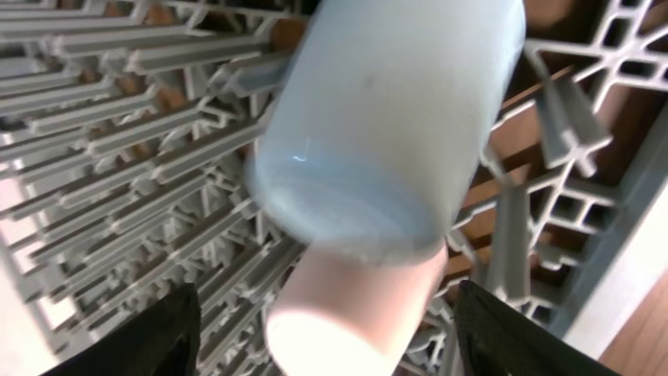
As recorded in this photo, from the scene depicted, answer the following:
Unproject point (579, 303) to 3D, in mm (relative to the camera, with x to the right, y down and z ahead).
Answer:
(125, 59, 168)

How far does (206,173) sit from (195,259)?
0.350 feet

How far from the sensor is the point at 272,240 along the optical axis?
0.26m

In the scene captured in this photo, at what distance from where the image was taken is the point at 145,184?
0.984 feet

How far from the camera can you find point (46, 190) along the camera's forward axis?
34.9 centimetres

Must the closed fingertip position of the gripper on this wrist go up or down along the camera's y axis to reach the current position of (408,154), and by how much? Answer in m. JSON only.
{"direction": "up", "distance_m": 0.044}

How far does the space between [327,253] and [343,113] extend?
0.220ft

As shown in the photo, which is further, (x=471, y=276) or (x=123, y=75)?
(x=123, y=75)

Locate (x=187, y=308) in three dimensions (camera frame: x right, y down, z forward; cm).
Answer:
(-4.0, 3.4, 9.3)

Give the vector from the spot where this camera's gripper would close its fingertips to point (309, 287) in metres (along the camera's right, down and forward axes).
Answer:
(-0.008, 0.006, 0.041)

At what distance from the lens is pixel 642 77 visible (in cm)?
12.6

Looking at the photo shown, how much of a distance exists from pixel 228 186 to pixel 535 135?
0.20 m

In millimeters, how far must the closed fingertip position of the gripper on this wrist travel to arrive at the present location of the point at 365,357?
47

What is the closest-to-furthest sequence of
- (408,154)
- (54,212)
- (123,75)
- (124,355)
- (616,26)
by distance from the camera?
(124,355) < (408,154) < (616,26) < (123,75) < (54,212)

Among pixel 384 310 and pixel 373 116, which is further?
pixel 384 310

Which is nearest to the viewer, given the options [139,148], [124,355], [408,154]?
[124,355]

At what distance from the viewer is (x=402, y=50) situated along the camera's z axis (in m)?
0.10

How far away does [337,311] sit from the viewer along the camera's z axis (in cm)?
12.8

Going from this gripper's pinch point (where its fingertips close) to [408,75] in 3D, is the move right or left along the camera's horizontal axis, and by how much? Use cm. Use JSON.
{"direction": "right", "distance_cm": 2.3}

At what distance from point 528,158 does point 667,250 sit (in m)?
0.07

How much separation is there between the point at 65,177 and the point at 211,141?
25.1 centimetres

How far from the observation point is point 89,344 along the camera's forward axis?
44.7 centimetres

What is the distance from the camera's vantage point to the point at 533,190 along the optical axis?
0.523 ft

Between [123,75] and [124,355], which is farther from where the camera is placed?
[123,75]

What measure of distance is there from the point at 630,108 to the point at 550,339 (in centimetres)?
12.1

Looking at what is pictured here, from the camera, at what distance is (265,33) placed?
0.630 feet

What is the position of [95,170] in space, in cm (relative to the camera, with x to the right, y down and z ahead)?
(-22.9, -1.5, 32.6)
